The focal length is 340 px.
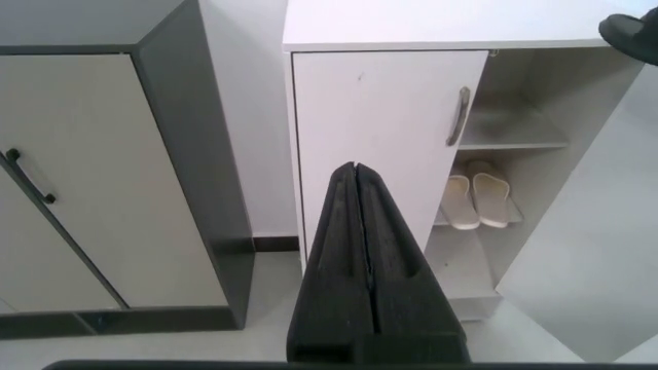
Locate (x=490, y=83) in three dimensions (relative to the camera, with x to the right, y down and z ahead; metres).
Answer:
(0.432, -0.278, 0.866)

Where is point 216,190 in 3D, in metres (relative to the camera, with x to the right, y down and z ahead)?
(-0.264, 0.000, 0.822)

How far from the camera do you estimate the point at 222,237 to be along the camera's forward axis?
865mm

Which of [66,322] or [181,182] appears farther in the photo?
[66,322]

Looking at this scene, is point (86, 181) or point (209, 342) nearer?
point (86, 181)

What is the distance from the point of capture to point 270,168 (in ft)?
3.436

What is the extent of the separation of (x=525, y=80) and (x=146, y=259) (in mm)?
1041

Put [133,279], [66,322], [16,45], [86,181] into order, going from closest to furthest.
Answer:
1. [16,45]
2. [86,181]
3. [133,279]
4. [66,322]

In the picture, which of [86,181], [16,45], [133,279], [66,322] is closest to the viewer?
[16,45]

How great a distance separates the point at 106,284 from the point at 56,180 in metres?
0.361

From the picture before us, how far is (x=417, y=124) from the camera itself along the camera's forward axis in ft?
1.786

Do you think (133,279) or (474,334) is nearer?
(133,279)

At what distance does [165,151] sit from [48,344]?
97.2cm

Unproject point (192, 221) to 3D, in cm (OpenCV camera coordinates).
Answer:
(-26.8, 6.3, 68.5)

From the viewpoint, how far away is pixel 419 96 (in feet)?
1.664

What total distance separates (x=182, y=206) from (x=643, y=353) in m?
1.376

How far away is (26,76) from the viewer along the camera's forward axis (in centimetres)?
47.3

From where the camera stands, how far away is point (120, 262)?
2.588 feet

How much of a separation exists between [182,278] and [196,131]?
1.258 ft

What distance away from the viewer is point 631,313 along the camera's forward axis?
0.717 meters

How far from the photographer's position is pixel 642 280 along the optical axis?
0.671 meters

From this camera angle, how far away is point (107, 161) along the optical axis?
1.885 feet

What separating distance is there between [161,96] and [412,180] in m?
0.455
